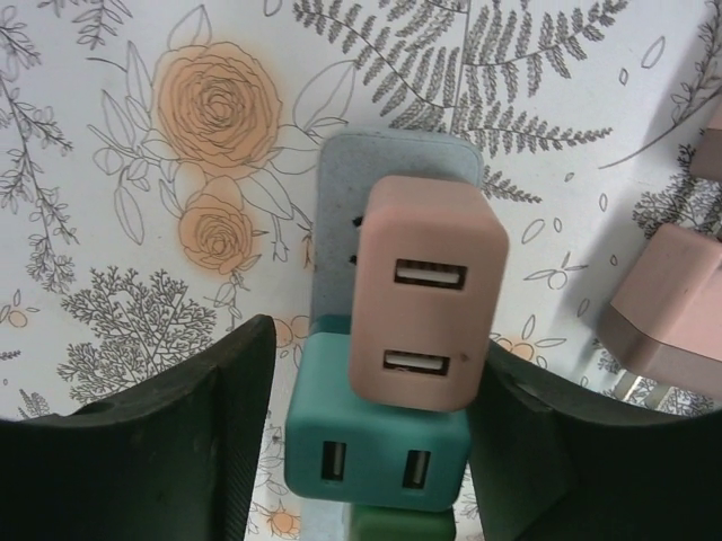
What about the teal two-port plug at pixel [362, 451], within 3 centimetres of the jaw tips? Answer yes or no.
no
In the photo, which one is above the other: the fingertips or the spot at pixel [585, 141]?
the spot at pixel [585, 141]
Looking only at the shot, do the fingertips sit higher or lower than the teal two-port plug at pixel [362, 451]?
higher
